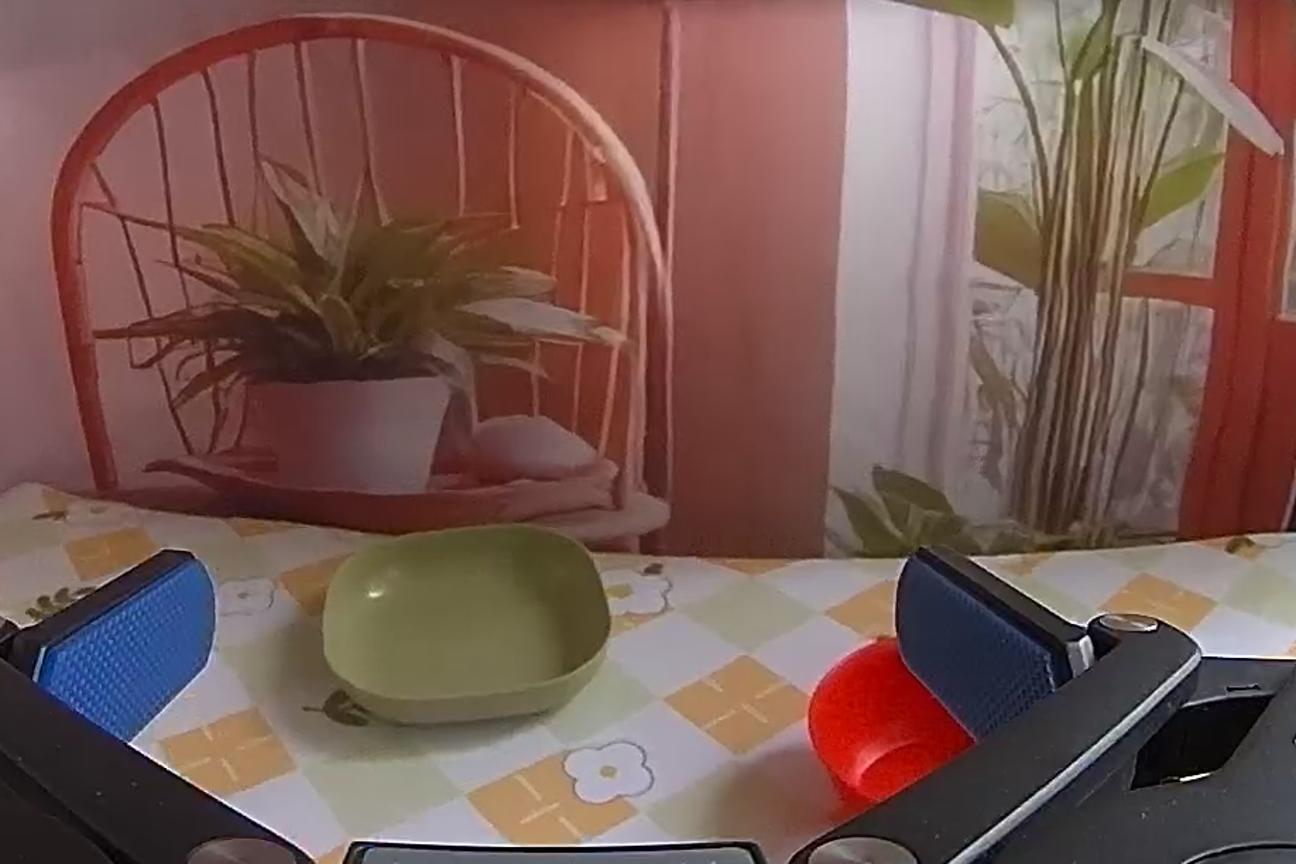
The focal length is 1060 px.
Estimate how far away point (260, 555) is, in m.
0.64
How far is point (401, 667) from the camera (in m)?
0.53
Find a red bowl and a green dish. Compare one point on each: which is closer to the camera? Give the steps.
Red bowl: at (881, 733), depth ≈ 44.0 cm
Green dish: at (458, 626), depth ≈ 56.6 cm
Compare the depths: 44.0 < 56.6
Closer to the camera: red bowl
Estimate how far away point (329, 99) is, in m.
0.62
